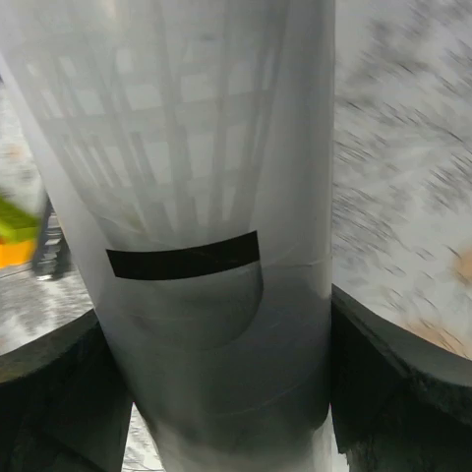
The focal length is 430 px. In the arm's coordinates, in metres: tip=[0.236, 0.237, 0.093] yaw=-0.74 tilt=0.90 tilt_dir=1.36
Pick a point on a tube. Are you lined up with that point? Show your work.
Tube: at (170, 90)
Going straight down, the gripper lands at: (323, 257)
Offset right in the picture ≈ 0.038 m, ignoring height (the point only appears left of the landing spot because of the viewpoint)
Offset up in the picture ≈ 0.051 m
Picture right, in the arm's axes = (cos(yaw), sin(yaw)) = (cos(-0.74), sin(-0.74)) = (0.738, -0.674)
Picture up, in the arm's axes = (-sin(yaw), cos(yaw)) = (0.674, 0.738)
Move = offset right × picture right + offset up × picture up = 0.038 × (0.738, -0.674) + 0.051 × (0.674, 0.738) = (0.062, 0.012) m
Target = tip + move = (0.236, 0.237) + (0.062, 0.012) = (0.298, 0.249) m
Length of the move = √(0.062² + 0.012²) = 0.063 m
Lined up (within 0.02 m)? 0.063 ≥ 0.02, so no
